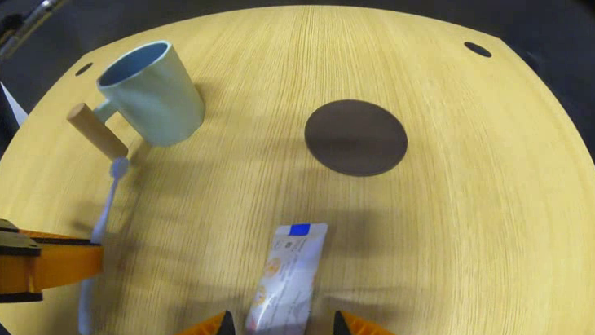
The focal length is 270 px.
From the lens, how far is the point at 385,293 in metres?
0.162

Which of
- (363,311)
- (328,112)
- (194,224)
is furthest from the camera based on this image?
(328,112)

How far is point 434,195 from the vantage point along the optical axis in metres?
0.204

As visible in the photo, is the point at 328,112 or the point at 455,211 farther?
the point at 328,112

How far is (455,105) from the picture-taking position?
26.7cm

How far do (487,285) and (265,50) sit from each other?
0.412 metres

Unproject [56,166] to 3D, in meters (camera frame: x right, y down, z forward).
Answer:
(-0.371, -0.031, 0.297)

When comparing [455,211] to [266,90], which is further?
[266,90]

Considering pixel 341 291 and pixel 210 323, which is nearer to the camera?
pixel 210 323

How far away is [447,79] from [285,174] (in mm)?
260

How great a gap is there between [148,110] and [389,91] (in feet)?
0.809

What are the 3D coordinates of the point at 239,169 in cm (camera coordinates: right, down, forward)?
(-5.1, 0.0, 23.8)

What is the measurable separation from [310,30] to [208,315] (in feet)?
1.519

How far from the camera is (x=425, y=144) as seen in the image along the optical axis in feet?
0.773

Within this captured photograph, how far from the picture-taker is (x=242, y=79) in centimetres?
32.4

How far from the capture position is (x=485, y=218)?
18.7 centimetres

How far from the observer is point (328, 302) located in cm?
16.2

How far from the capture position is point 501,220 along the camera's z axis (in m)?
0.184

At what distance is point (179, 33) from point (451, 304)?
0.664 m

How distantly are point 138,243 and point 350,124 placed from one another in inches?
9.26

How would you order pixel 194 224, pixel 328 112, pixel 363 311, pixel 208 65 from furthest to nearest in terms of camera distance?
pixel 208 65 > pixel 328 112 > pixel 194 224 > pixel 363 311

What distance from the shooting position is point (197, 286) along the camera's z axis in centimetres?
17.6

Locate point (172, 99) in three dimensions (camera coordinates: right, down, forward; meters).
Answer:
(-0.112, -0.077, 0.226)
